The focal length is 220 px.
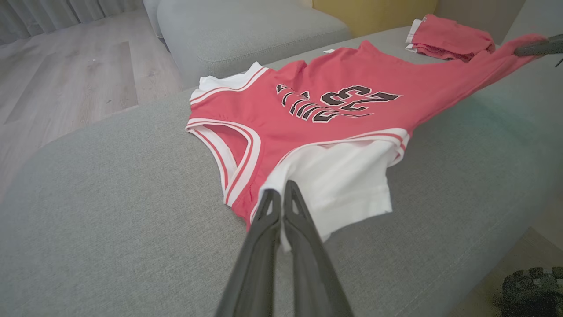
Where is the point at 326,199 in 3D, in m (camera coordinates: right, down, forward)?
(0.024, 0.017, 0.112)

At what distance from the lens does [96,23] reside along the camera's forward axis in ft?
7.87

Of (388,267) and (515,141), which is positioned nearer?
(388,267)

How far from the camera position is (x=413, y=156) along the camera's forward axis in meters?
0.27

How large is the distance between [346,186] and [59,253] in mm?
297

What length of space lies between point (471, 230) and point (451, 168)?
7.8 centimetres

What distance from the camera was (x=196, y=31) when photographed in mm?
730

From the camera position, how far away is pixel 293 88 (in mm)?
353

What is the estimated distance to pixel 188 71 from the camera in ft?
2.49

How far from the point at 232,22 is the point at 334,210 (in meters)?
0.82

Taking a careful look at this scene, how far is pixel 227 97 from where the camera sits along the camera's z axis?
1.128ft

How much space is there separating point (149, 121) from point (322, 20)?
2.273ft

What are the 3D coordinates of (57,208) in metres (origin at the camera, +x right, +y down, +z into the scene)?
(-0.276, 0.050, 0.252)

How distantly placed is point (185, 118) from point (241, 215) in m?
0.21

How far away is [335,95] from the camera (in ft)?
1.09

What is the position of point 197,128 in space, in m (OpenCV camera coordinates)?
(-0.124, -0.058, 0.316)

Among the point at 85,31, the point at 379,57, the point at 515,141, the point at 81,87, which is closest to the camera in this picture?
the point at 515,141

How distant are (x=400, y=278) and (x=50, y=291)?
0.33m

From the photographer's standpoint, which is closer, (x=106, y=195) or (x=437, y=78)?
(x=106, y=195)

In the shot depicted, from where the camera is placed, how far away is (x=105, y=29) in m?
2.19

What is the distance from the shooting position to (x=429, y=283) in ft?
0.64

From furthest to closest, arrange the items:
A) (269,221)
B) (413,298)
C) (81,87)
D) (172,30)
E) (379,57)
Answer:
(81,87) > (172,30) > (379,57) > (413,298) > (269,221)

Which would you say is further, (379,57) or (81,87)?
(81,87)
